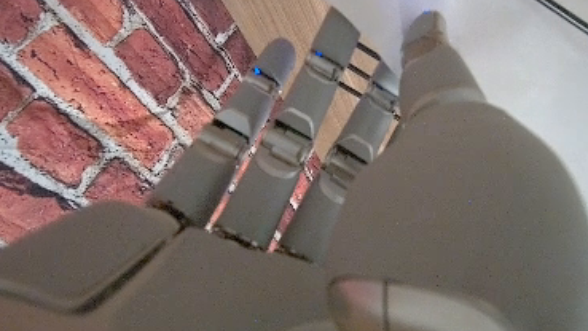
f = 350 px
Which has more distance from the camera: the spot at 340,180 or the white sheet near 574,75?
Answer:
the white sheet near 574,75
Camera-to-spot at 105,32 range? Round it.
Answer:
17 inches
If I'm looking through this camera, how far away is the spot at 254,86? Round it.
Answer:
5 inches
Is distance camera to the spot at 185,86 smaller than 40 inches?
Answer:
yep
